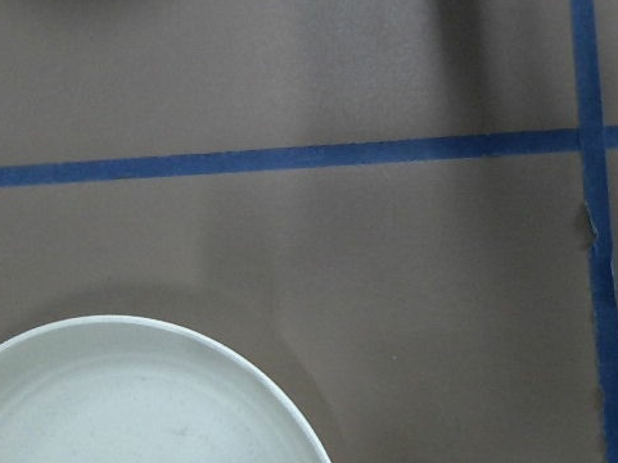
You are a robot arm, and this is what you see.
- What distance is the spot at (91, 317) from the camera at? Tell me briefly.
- Estimated at 255 millimetres.
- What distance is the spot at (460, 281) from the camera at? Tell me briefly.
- Estimated at 255 millimetres.
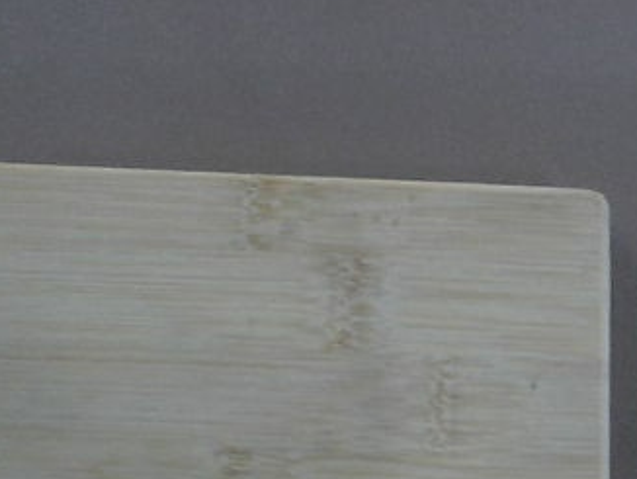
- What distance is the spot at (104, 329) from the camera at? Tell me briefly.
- Estimated at 178 millimetres.
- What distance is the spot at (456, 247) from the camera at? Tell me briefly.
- Estimated at 178 millimetres.
